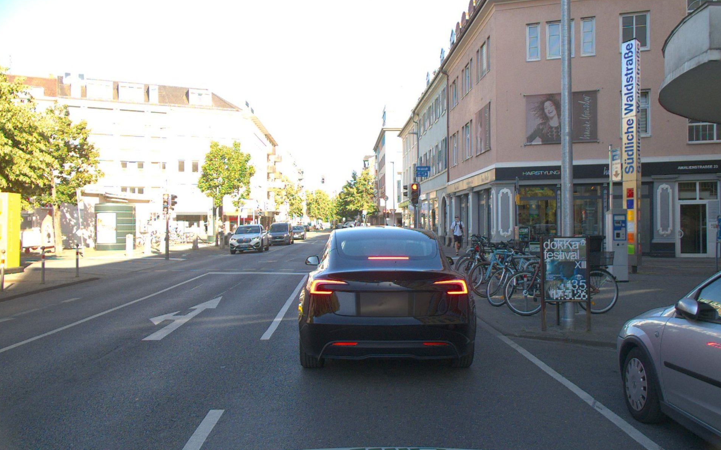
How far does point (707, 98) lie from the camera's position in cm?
1160

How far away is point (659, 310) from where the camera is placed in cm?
482

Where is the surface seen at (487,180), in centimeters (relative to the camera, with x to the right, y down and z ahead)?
(600, -200, 2871)

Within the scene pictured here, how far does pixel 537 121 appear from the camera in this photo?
87.8 ft

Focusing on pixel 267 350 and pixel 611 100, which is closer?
pixel 267 350

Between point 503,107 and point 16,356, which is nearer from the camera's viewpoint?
point 16,356

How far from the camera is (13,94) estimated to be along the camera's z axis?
2100 centimetres

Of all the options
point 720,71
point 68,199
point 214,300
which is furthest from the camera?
point 68,199

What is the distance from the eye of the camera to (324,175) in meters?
64.7

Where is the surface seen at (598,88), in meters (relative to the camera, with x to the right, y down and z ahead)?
(10.15, -5.55, 25.95)

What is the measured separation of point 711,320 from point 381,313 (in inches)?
108

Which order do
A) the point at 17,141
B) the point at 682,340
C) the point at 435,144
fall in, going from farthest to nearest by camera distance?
the point at 435,144, the point at 17,141, the point at 682,340

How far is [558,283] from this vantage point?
8.53 metres

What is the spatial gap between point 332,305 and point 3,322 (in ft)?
24.5

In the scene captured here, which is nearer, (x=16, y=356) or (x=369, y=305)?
(x=369, y=305)

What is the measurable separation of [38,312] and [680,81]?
1212 cm

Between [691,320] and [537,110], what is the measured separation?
2382 cm

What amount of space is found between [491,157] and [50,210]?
91.4ft

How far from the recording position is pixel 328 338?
5618 millimetres

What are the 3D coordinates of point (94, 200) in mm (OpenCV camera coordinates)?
(-18395, -1596, 42424)

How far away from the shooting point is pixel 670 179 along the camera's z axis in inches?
985

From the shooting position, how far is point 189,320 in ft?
31.6

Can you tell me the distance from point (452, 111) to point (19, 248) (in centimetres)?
2618
